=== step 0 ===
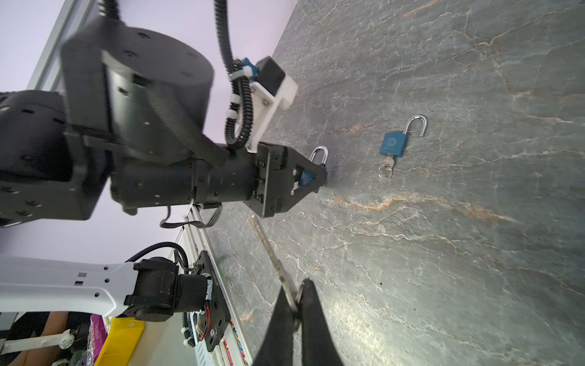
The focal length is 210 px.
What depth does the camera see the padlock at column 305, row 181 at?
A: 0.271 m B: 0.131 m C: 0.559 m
A: 0.271 m
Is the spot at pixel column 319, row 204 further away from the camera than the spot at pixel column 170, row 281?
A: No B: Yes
A: No
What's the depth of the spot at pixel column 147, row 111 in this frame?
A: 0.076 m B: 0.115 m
B: 0.115 m
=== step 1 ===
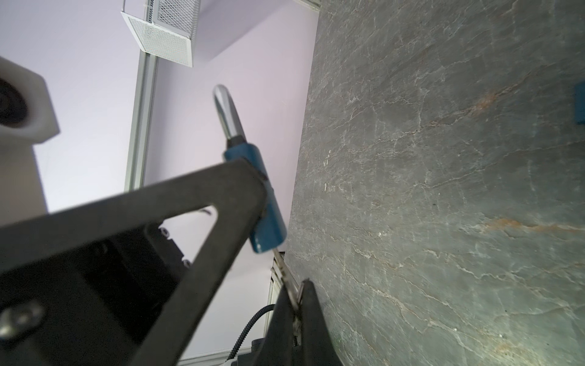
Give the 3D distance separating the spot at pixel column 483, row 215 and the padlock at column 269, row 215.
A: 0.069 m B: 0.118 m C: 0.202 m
C: 0.202 m
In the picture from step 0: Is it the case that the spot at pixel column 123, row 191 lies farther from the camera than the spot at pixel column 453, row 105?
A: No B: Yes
A: No
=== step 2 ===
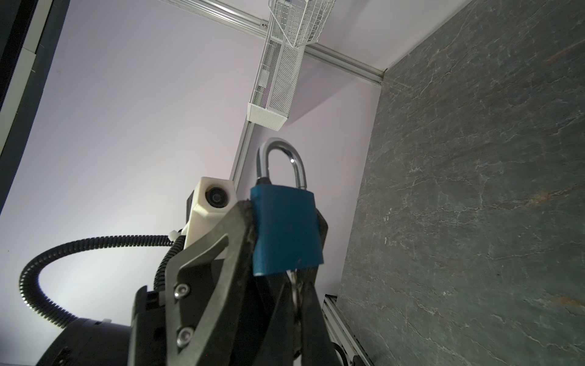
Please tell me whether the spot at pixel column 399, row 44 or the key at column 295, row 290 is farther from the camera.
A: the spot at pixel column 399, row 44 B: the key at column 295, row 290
A: the spot at pixel column 399, row 44
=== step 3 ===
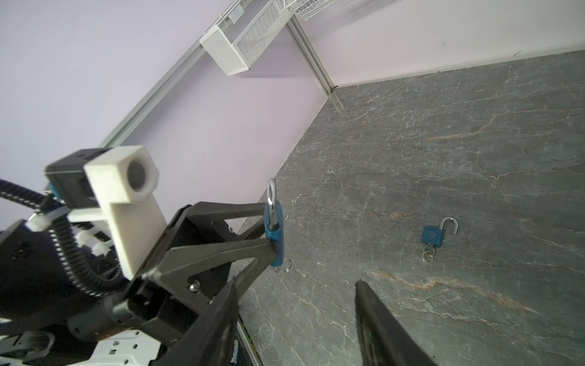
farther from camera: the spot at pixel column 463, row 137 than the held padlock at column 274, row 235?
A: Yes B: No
A: Yes
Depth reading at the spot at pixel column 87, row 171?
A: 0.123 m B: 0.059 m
A: 0.123 m
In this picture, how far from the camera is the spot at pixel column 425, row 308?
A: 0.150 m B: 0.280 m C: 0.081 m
B: 0.280 m
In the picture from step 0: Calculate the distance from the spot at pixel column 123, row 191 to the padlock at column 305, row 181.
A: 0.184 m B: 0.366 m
A: 0.184 m
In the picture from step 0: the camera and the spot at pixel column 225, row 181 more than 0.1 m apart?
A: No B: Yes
B: Yes
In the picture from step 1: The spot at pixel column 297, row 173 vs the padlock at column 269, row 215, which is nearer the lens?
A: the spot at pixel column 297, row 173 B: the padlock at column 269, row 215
B: the padlock at column 269, row 215
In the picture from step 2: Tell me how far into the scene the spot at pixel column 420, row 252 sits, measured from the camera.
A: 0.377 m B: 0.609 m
A: 0.377 m
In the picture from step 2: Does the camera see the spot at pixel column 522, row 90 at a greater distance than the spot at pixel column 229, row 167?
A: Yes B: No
B: No
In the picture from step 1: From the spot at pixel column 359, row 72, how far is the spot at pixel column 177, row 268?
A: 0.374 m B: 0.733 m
A: 0.374 m
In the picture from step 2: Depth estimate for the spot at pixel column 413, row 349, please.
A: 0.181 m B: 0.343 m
B: 0.343 m
